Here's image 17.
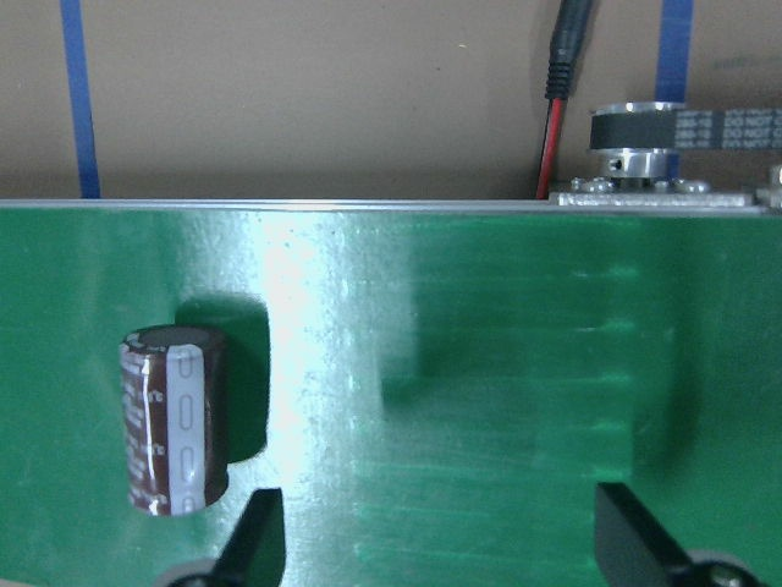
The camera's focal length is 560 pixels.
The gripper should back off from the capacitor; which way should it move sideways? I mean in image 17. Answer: right
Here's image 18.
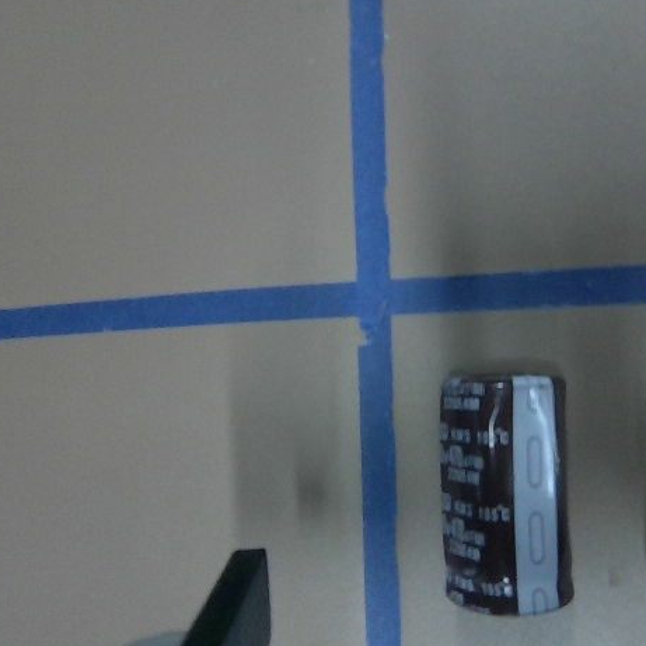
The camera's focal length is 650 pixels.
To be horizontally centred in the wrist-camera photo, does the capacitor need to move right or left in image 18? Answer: left
